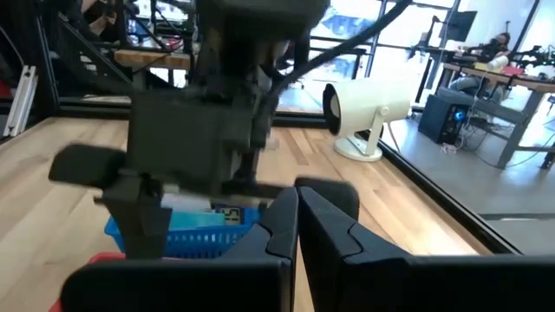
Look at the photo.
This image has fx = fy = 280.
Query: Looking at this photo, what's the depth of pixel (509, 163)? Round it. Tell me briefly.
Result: Relative to the camera, pixel (509, 163) sits at a depth of 278 cm.
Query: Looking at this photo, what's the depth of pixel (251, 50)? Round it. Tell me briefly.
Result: Relative to the camera, pixel (251, 50) sits at a depth of 15 cm.
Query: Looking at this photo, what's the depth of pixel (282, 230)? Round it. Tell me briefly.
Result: Relative to the camera, pixel (282, 230) sits at a depth of 7 cm.
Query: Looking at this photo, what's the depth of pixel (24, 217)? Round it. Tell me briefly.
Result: Relative to the camera, pixel (24, 217) sits at a depth of 33 cm.
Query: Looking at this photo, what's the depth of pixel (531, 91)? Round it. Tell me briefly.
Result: Relative to the camera, pixel (531, 91) sits at a depth of 255 cm.
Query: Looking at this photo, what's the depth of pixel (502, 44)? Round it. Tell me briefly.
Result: Relative to the camera, pixel (502, 44) sits at a depth of 306 cm.
